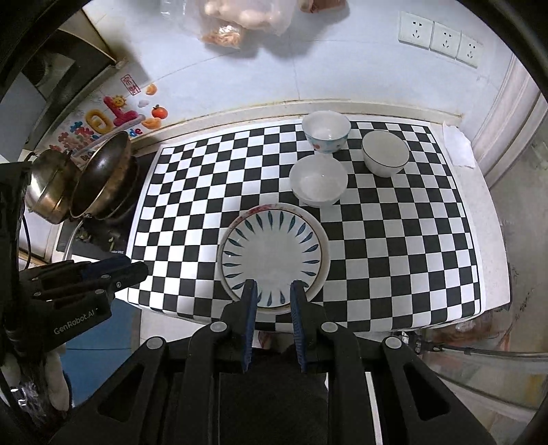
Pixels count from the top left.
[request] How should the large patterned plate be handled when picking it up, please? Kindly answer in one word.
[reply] Gently
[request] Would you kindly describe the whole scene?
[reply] A white table against a tiled wall is covered with a black-and-white checkered mat, on which sit a large plate with a blue pattern around its rim and three smaller round white dishes. Metal cookware stands to the left near some colourful food-themed wall decorations, and there are white switches or sockets on the wall at the upper right. Black robotic gripper parts are visible at the left and bottom of the view.
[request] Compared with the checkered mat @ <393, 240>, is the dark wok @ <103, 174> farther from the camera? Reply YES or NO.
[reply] YES.
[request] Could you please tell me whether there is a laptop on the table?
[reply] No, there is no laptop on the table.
